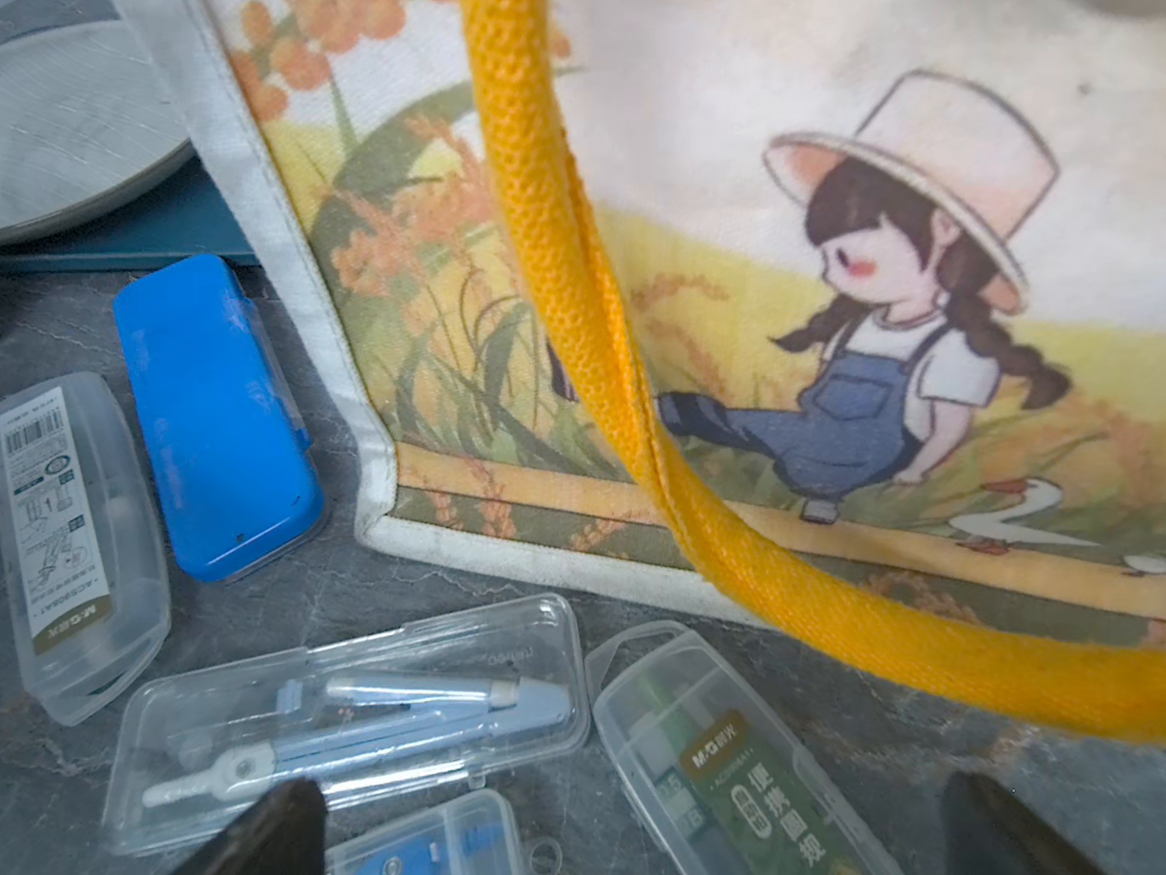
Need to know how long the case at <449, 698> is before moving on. 5.9 inches
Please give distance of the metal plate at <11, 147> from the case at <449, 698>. 16.3 inches
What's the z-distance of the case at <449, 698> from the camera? 7.6 inches
